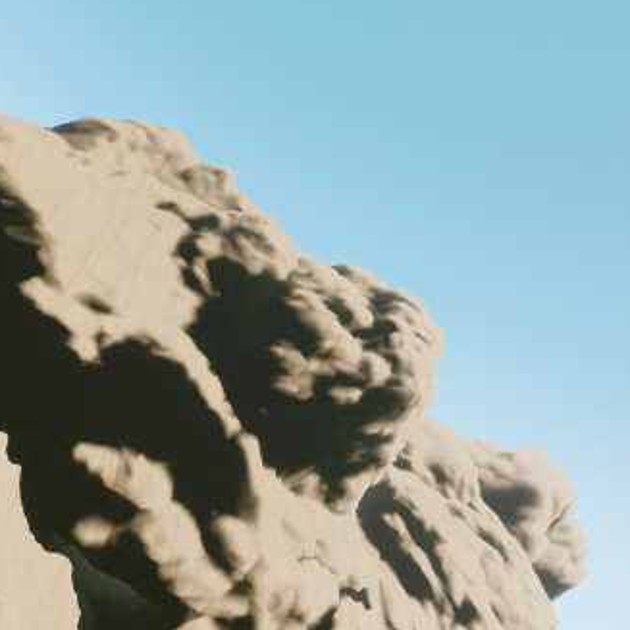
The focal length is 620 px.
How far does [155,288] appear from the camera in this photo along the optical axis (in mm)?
37630

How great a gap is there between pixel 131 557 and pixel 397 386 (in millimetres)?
19176

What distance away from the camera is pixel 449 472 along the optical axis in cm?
7208

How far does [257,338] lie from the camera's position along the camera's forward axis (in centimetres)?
3883

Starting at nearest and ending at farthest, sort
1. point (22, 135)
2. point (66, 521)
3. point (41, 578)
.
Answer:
point (41, 578) < point (66, 521) < point (22, 135)

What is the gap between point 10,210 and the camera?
29731 millimetres

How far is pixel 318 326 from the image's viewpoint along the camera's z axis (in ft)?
132

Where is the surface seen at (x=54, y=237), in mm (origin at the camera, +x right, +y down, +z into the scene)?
(-13760, -4045, 30894)

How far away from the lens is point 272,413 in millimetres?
36889

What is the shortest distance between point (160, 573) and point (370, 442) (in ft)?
53.2

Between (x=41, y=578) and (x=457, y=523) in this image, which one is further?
(x=457, y=523)

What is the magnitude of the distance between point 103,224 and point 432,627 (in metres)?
40.3

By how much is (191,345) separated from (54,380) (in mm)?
7922

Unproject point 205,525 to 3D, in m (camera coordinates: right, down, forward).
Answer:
(-5.69, 10.15, 32.58)

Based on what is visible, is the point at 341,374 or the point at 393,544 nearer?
the point at 341,374

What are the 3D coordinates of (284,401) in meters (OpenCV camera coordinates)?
(-2.02, 4.77, 37.47)

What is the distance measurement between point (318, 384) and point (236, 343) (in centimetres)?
558

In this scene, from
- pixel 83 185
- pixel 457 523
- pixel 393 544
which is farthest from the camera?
pixel 457 523

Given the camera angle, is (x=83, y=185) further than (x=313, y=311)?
No

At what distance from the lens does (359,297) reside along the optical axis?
4559cm

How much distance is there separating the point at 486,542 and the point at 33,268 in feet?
170

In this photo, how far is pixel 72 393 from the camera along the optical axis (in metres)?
31.5

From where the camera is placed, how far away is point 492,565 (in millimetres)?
63176
